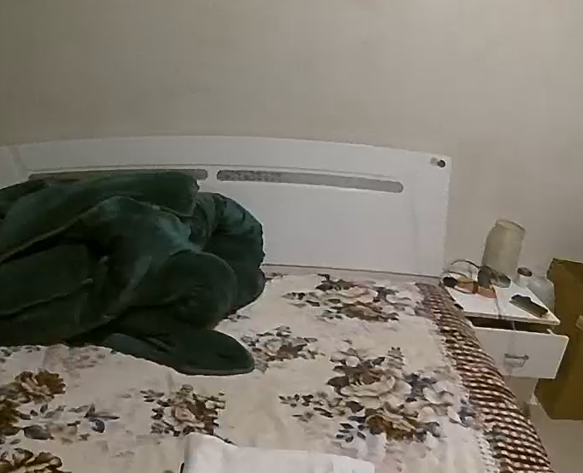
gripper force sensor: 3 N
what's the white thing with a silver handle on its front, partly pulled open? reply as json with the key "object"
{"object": "nightstand drawer"}
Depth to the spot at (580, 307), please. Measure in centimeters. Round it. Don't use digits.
One hundred ninety-four centimetres.
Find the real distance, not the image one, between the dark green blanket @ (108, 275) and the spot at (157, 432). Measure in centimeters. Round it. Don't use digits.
Forty-six centimetres.
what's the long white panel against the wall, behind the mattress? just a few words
the bed's headboard
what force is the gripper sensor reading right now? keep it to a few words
3 N
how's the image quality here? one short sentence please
it's a bit dim and soft, with fine detail smeared.
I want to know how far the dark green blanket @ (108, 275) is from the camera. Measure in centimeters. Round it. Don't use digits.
One hundred twenty-nine centimetres.
